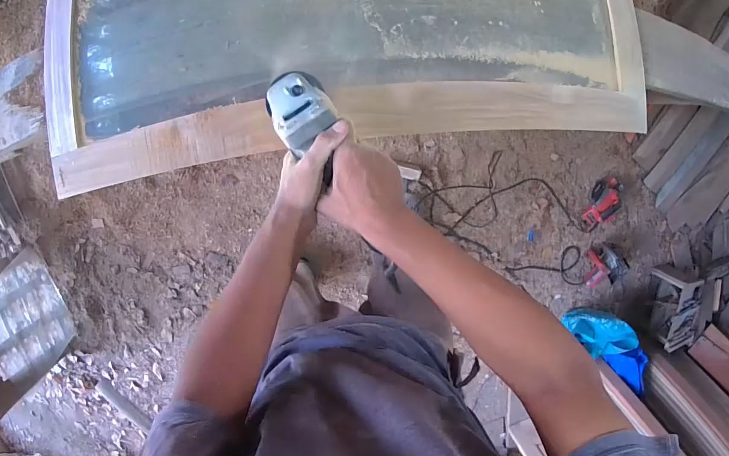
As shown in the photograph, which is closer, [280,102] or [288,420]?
[288,420]

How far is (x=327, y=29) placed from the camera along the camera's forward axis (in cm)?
49.3

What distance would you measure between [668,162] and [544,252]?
0.909m

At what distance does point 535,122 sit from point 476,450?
1.609ft

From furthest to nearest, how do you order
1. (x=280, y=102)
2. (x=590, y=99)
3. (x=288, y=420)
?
(x=590, y=99) > (x=280, y=102) > (x=288, y=420)

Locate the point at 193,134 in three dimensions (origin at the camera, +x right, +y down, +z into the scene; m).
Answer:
(-0.254, -0.143, 0.499)

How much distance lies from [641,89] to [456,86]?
0.407m

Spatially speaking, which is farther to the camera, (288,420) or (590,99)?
(590,99)

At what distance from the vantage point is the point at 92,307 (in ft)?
4.089

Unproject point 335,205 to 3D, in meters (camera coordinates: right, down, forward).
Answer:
(-0.033, -0.025, 0.414)

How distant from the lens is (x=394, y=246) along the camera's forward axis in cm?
37.9

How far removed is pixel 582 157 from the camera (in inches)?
55.73

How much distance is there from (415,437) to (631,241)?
190.1 centimetres

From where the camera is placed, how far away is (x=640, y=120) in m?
0.558

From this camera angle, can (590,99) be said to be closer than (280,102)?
No

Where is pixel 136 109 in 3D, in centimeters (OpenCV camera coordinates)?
(-36.5, -19.7, 49.0)

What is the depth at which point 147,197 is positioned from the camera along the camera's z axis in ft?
3.735

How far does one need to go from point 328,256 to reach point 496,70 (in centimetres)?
99.7

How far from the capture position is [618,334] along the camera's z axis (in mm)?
1311

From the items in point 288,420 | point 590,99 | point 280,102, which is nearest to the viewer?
point 288,420

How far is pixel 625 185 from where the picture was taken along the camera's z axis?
1.494 meters

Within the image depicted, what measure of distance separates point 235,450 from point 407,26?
1.895 feet

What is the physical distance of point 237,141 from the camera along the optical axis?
51.1cm
